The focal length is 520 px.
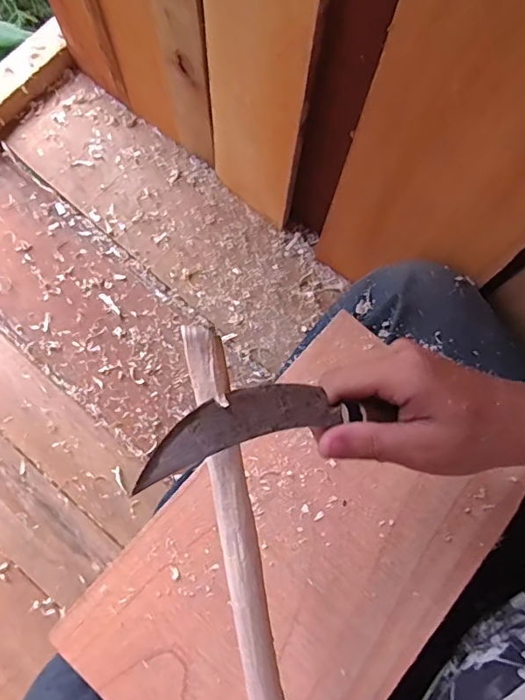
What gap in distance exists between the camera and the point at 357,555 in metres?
0.382

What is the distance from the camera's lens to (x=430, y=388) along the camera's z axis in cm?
25.9

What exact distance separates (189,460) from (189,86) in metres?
0.477

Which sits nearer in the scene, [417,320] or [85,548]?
[417,320]

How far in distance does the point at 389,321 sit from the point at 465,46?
20.6cm

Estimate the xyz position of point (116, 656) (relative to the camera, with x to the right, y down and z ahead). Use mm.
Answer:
(-101, 212, 353)

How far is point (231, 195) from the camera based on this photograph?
688 millimetres

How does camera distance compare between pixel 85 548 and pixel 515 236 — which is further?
pixel 85 548

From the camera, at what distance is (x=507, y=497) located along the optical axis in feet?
1.302

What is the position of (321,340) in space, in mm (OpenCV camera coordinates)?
(48, -7, 424)

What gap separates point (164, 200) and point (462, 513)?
51.2 centimetres

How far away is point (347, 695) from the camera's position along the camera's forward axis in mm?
357

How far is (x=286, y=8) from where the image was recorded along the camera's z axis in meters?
0.370

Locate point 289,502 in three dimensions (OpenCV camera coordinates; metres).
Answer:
(0.020, 0.116, 0.391)

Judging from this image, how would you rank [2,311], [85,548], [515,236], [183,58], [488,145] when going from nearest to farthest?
[488,145] < [515,236] < [183,58] < [85,548] < [2,311]

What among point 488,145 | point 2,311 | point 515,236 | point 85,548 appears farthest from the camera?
point 2,311

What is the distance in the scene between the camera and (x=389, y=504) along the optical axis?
395 mm

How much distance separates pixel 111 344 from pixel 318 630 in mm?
415

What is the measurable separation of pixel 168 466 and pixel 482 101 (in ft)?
0.981

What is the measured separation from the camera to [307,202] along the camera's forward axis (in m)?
0.629

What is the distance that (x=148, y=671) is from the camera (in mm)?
353

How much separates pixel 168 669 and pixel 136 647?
26 mm

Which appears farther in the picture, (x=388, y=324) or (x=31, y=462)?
(x=31, y=462)
